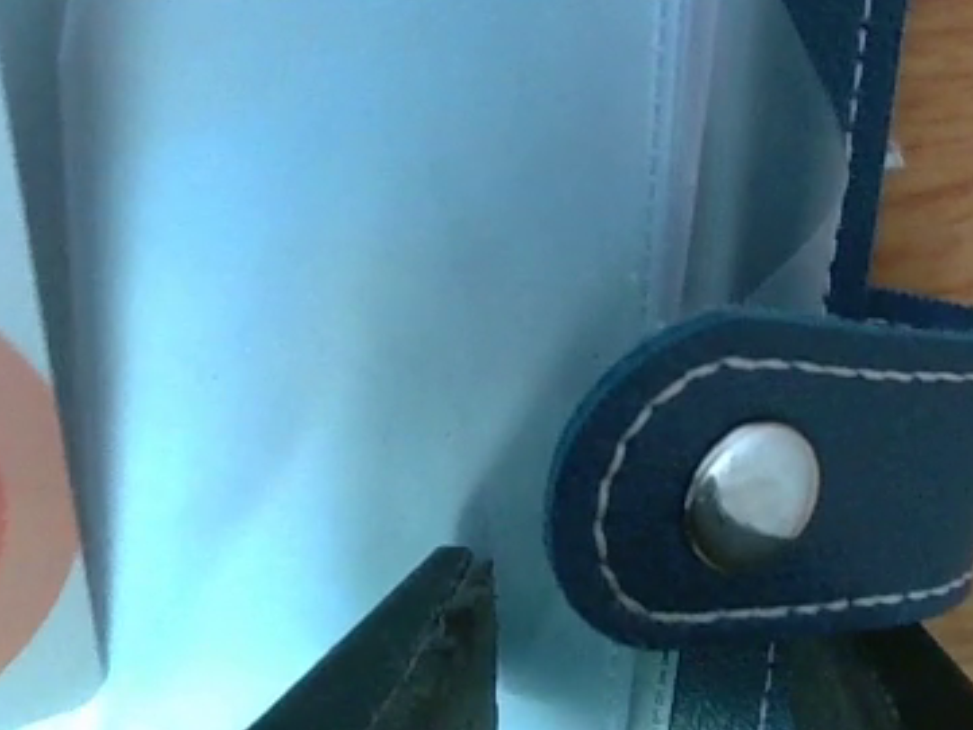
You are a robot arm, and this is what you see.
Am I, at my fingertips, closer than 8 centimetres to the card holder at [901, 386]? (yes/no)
yes

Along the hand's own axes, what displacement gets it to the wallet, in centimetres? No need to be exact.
Head 2 centimetres to the left, 5 centimetres up and 1 centimetre forward.

